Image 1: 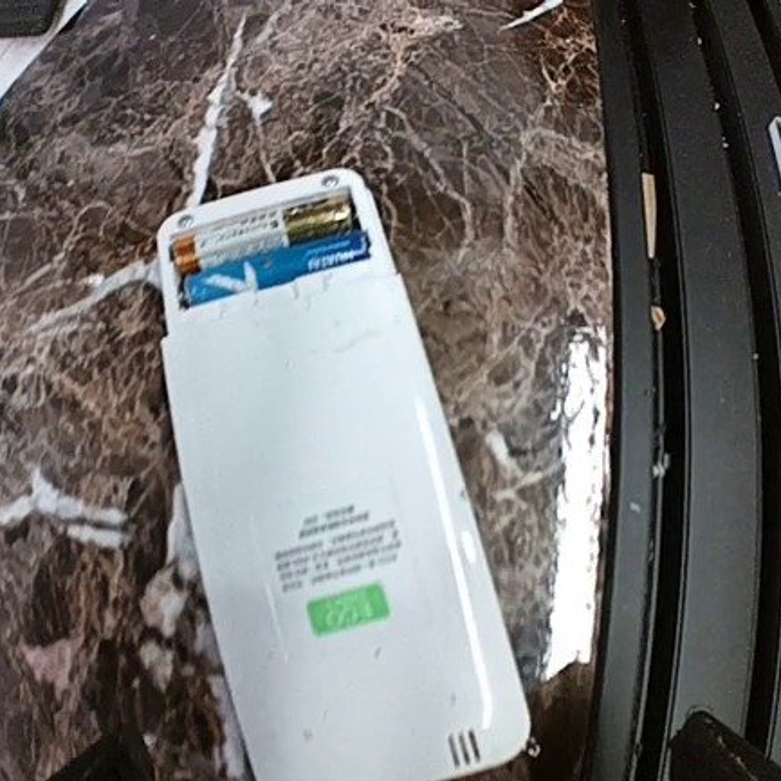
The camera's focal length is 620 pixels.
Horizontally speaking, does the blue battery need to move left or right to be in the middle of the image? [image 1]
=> Right.
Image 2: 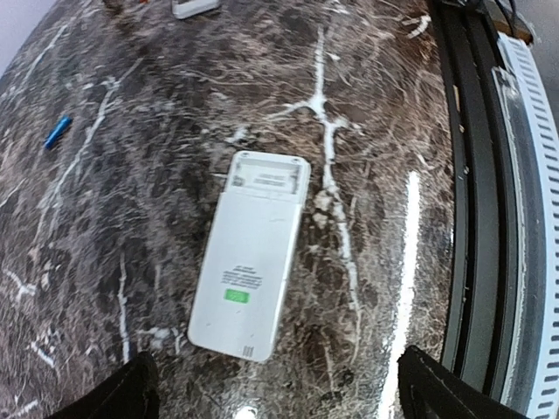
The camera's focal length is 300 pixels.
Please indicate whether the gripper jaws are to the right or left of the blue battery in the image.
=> Right.
